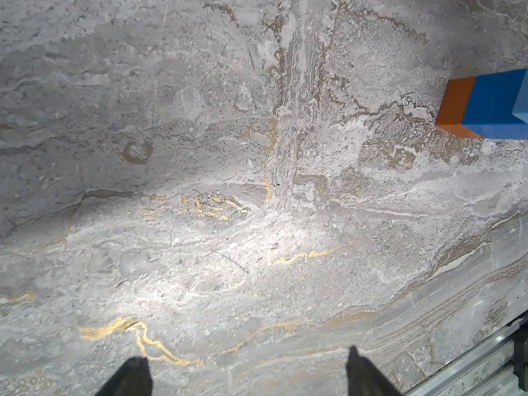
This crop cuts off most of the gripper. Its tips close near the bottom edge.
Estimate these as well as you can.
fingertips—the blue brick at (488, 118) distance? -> 200 mm
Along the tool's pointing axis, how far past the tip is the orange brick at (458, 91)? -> 155 mm
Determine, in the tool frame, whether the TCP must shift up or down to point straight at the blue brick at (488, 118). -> up
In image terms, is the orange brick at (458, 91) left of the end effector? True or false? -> false
